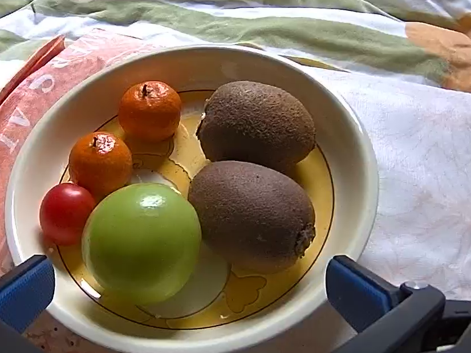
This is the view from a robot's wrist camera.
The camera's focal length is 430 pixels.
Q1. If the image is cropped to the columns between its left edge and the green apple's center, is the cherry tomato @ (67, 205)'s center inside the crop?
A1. yes

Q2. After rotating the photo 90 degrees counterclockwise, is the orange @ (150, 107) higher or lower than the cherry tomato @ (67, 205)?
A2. higher

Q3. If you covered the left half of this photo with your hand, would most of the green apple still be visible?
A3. no

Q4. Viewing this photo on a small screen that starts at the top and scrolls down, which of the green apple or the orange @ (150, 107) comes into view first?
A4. the orange

